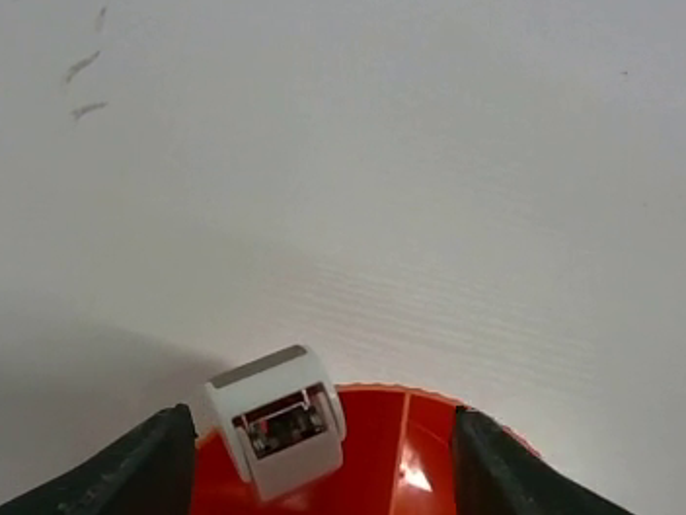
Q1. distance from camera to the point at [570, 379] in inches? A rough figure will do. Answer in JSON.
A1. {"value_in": 13}

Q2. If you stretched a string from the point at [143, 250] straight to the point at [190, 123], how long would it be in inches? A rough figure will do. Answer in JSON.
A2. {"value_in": 2}

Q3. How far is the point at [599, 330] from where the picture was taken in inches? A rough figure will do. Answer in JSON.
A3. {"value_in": 13}

